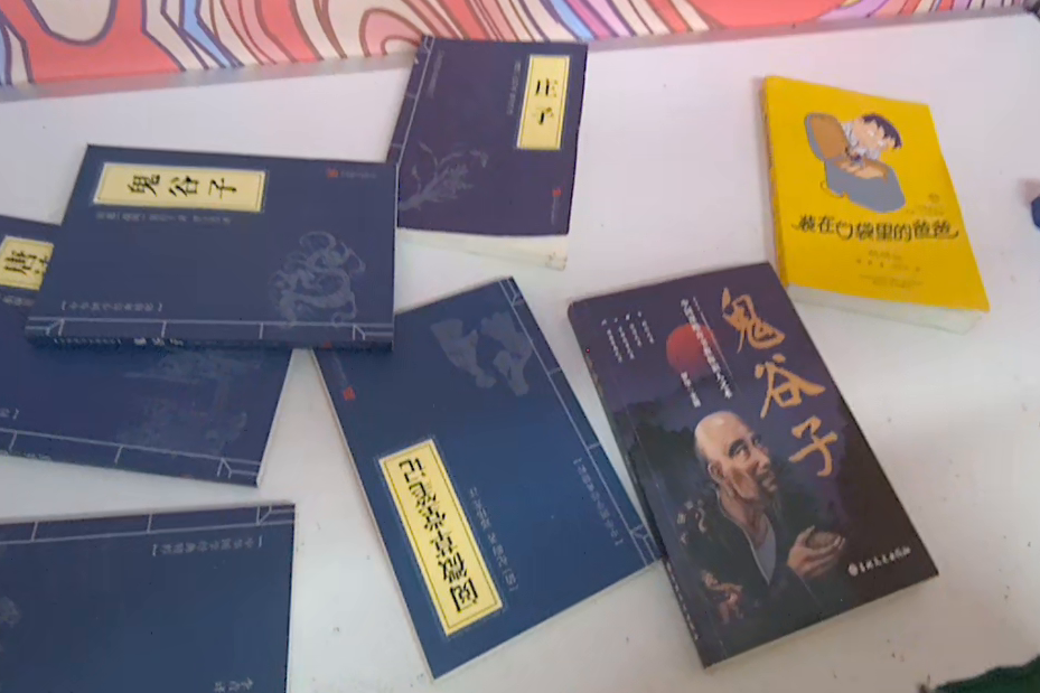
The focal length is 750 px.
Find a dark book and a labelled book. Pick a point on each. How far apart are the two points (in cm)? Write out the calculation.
Dark book: pixel (774, 511), depth ≈ 43.0 cm
Labelled book: pixel (132, 408), depth ≈ 39.0 cm
Gap in the image plane ≈ 34.9 cm
Depth gap = 43.0 − 39.0 = 4.0 cm
Total distance = √(gap in the image plane² + depth gap²) = √(34.9² + 4.0²) = 35.1 cm
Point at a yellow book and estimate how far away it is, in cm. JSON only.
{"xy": [863, 198], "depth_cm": 56.9}
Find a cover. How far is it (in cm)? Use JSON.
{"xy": [20, 642], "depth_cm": 33.0}
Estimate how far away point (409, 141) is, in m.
0.521
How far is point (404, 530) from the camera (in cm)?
38.6
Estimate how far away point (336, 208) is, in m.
0.468
